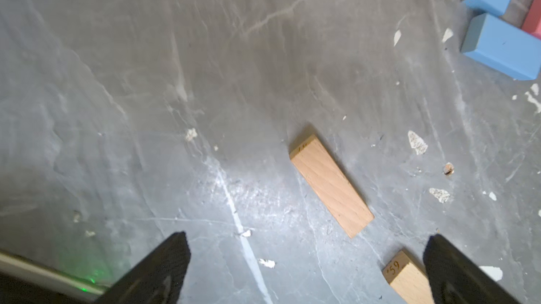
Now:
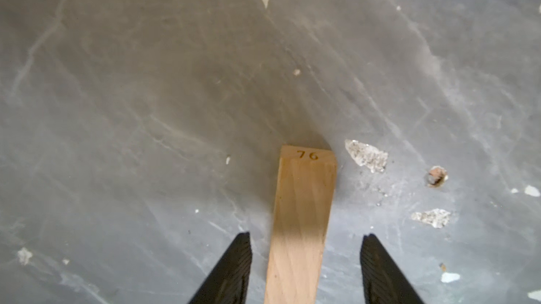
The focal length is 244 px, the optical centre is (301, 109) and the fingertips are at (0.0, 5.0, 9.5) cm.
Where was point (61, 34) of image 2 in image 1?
[289, 15]
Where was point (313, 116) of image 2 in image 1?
[397, 110]
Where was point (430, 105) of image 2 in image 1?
[455, 126]
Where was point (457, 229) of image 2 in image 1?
[450, 207]
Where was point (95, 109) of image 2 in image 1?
[286, 60]
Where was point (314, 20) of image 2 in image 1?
[414, 61]
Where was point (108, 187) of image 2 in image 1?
[269, 107]
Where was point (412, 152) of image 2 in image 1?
[439, 150]
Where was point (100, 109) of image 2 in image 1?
[288, 61]
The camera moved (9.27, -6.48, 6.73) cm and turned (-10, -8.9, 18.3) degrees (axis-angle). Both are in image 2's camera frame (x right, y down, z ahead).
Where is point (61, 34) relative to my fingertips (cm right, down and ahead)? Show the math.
Match in image 1: (289, 15)
Lens distortion: small
Without the rotation = (289, 15) rotated by (10, 8.9, -18.3) degrees = (289, -33)
Parallax in x = 289 - 61 = 228 px
Pixels from centre = 289 - 301 = -12 px
Depth = (focal length * move right - pixels from centre * move ahead) / parallax = (244 * 9.27 - (-12) * 6.73) / 228 = (2261.88 - (-80.76)) / 228 = 2342.64 / 228 = 10.3 cm
Right of the camera ~ -10.2 cm
Down from the camera ~ -3.0 cm
From the fingertips = (right, down, depth) - fingertips = (-10.2, -3.0, 10.3) - (0.0, 5.0, 9.5) = (-10.2, -8.0, 0.8) cm
Would the fingertips close on that exact spot? no
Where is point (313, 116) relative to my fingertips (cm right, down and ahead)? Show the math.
Match in image 1: (397, 110)
Lens distortion: small
Without the rotation = (397, 110) rotated by (10, 8.9, -18.3) degrees = (434, 26)
Parallax in x = 434 - 313 = 121 px
Pixels from centre = 434 - 301 = 133 px
Depth = (focal length * move right - pixels from centre * move ahead) / parallax = (244 * 9.27 - 133 * 6.73) / 121 = (2261.88 - 895.09) / 121 = 1366.79 / 121 = 11.3 cm
Right of the camera = (x - centre x) * depth / focal length = (313 - 301) * 11.3 / 244 = 0.6 cm
Down from the camera = (y - centre y) * depth / focal length = (116 - 109) * 11.3 / 244 = 0.3 cm
From the fingertips = (right, down, depth) - fingertips = (0.6, 0.3, 11.3) - (0.0, 5.0, 9.5) = (0.6, -4.7, 1.8) cm
Would the fingertips close on that exact spot? no
